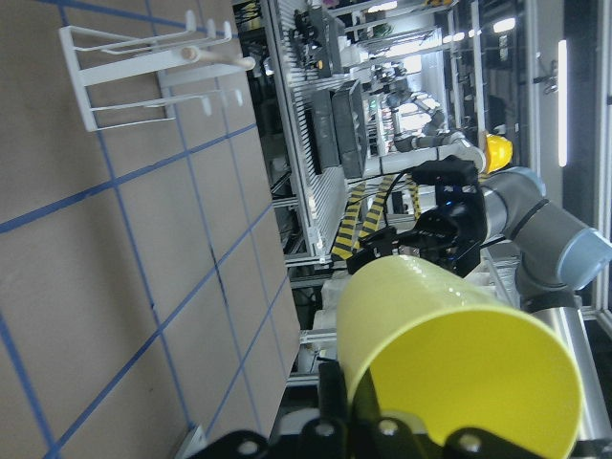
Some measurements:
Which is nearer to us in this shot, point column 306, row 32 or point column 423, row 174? Point column 423, row 174 is closest.
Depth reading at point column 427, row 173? Maybe 0.559 metres.
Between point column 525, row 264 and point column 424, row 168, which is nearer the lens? Looks like point column 424, row 168.
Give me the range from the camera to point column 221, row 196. I'd estimate 1.002 metres.
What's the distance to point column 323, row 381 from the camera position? 0.143 metres from the camera.
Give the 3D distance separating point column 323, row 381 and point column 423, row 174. Approximately 0.460 metres.
